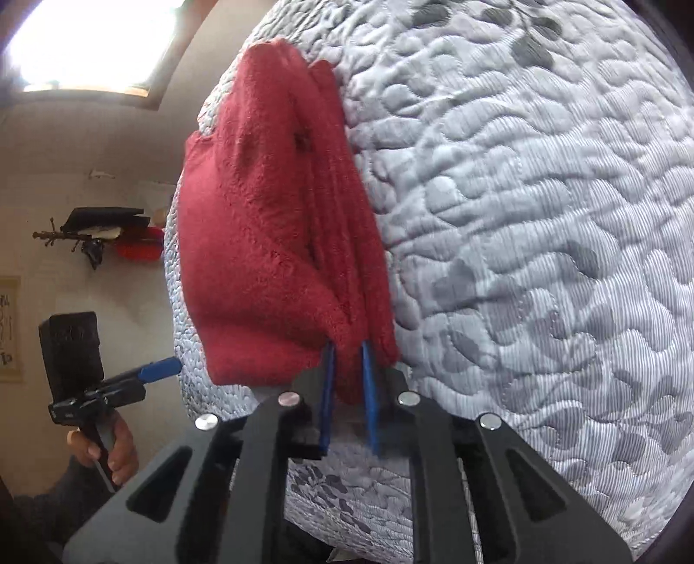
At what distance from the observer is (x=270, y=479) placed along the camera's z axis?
0.05m

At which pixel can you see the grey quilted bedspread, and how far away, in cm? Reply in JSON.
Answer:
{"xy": [542, 239], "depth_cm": 8.8}

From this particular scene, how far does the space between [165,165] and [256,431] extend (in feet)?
9.24

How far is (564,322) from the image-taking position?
0.08 meters

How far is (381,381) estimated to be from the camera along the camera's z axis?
9.4 cm

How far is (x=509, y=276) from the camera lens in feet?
0.32

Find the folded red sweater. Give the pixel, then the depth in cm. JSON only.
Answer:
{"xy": [260, 243], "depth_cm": 14.0}

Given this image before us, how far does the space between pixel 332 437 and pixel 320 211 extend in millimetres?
164

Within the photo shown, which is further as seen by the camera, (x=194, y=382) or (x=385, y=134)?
(x=194, y=382)

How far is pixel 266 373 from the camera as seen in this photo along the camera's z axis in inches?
6.10

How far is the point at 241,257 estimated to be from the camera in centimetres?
14.7

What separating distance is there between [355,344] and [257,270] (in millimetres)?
66

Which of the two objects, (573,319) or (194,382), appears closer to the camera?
(573,319)

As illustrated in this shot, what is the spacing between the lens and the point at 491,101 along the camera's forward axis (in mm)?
91

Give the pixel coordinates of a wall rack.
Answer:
(96,234)

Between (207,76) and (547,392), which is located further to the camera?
(207,76)

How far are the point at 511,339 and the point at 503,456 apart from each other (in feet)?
0.20

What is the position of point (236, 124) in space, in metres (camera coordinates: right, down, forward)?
(-0.077, -0.109, 0.146)

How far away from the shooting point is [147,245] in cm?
176.9

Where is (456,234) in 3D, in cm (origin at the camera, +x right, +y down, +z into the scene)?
(4.9, -2.3, 11.4)
